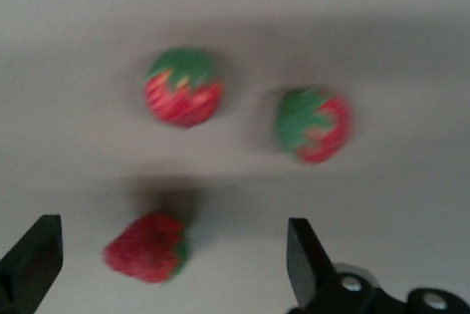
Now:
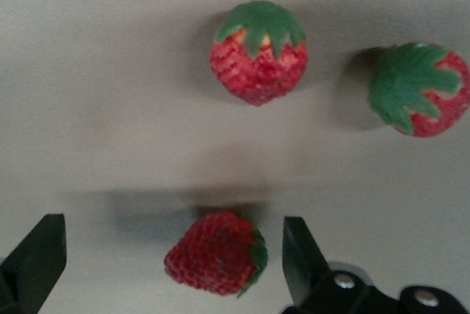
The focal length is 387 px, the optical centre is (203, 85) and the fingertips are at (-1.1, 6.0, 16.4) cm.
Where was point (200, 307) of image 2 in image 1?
[135, 291]
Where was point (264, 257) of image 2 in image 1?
[187, 253]
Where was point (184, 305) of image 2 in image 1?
[124, 291]
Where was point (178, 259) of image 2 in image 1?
[114, 251]
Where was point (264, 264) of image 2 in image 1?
[187, 258]
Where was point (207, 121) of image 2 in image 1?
[146, 136]
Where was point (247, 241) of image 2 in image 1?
[173, 239]
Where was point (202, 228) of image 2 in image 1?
[136, 227]
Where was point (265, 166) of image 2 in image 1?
[192, 176]
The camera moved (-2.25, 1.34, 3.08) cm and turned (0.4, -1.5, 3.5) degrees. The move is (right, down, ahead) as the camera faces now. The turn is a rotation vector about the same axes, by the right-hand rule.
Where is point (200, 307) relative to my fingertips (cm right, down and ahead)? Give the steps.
Same point in image 1: (135, 291)
Lens distortion: small
With the camera's turn undone = (135, 291) rotated by (-0.4, 1.5, -3.5) degrees = (158, 297)
Shift in x = 158 - 200 = -42 px
Pixels from centre = 158 - 203 = -45 px
Depth = (focal length · move right - pixels from centre · move ahead) / shift = (387 · (-2.25) - (-45) · 3.08) / (-42) = (-870.75 - (-138.6)) / (-42) = -732.15 / (-42) = 17.4 cm
Right of the camera = (x - centre x) · depth / focal length = (200 - 203) · 17.4 / 387 = -0.1 cm
Down from the camera = (y - centre y) · depth / focal length = (307 - 85) · 17.4 / 387 = 10.0 cm
From the fingertips = (right, down, depth) - fingertips = (-0.1, 10.0, 17.4) - (-1.1, 6.0, 16.4) = (1.0, 4.0, 1.0) cm
Would the fingertips close on that exact spot? no
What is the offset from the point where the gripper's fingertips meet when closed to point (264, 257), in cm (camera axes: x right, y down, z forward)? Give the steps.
Same point in image 1: (187, 253)
Lens distortion: small
With the camera's turn undone = (187, 253) rotated by (-0.4, 1.5, -3.5) degrees = (207, 257)
Shift in x = 207 - 264 = -57 px
Pixels from centre = 207 - 203 = 4 px
Depth = (focal length · move right - pixels from centre · move ahead) / shift = (387 · (-2.25) - 4 · 3.08) / (-57) = (-870.75 - 12.32) / (-57) = -883.07 / (-57) = 15.5 cm
Right of the camera = (x - centre x) · depth / focal length = (264 - 203) · 15.5 / 387 = 2.4 cm
Down from the camera = (y - centre y) · depth / focal length = (257 - 85) · 15.5 / 387 = 6.9 cm
From the fingertips = (right, down, depth) - fingertips = (2.4, 6.9, 15.5) - (-1.1, 6.0, 16.4) = (3.5, 0.9, -0.9) cm
Would the fingertips close on that exact spot? maybe
